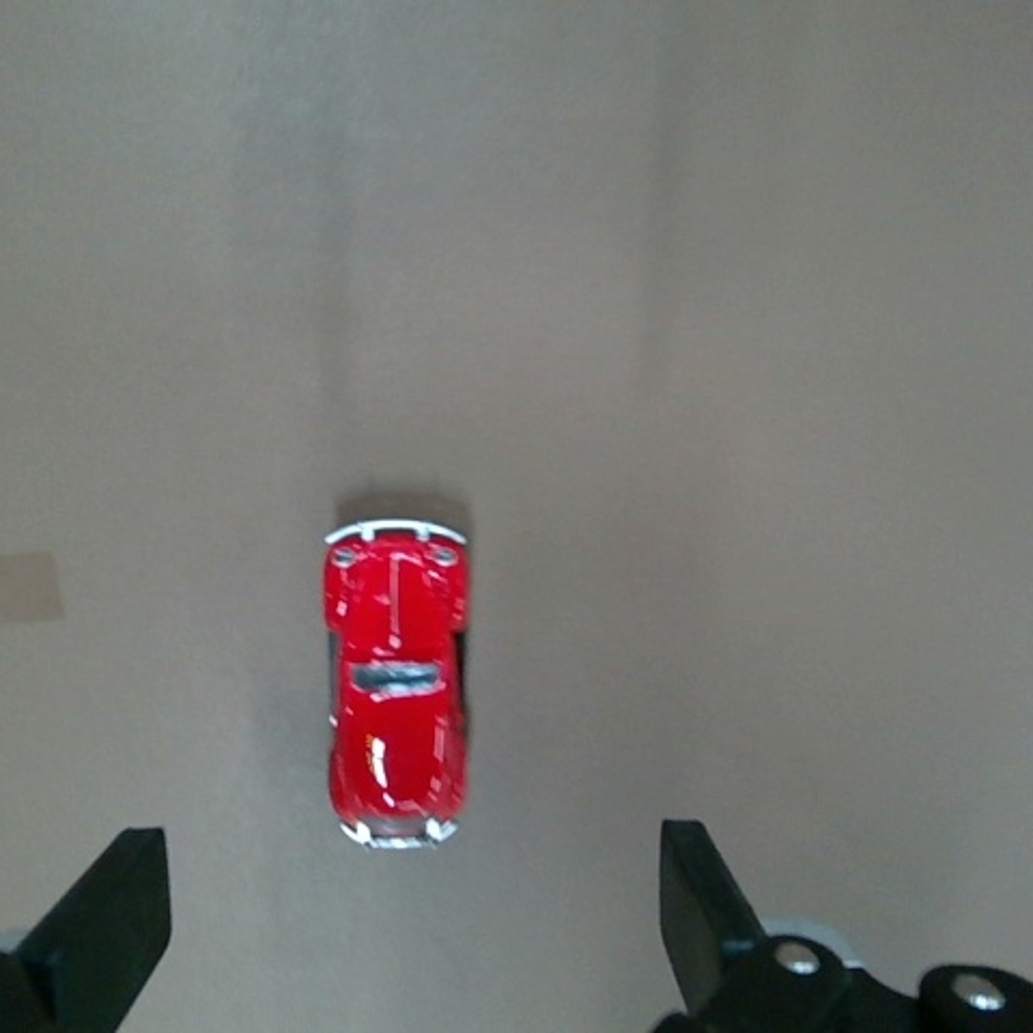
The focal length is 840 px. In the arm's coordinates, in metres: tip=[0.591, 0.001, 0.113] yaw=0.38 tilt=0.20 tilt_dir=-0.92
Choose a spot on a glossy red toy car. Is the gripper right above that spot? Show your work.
Glossy red toy car: pixel (394, 575)
Going straight down, the gripper lands at: (421, 646)
Offset right in the image ~ -0.008 m
Offset up in the image ~ 0.021 m
Image right, in the arm's axes = (cos(yaw), sin(yaw)) = (cos(0.38), sin(0.38)) = (0.929, 0.371)
Image up, in the arm's axes = (-sin(yaw), cos(yaw)) = (-0.371, 0.929)
Move = offset right * image right + offset up * image up = -0.008 * (0.929, 0.371) + 0.021 * (-0.371, 0.929) = (-0.015, 0.017) m
Target = tip + move = (0.591, 0.001) + (-0.015, 0.017) = (0.576, 0.018) m
Length of the move = sqrt((-0.015)**2 + 0.017**2) = 0.023 m
Lined up (within 0.02 m)? 0.023 >= 0.02, so no
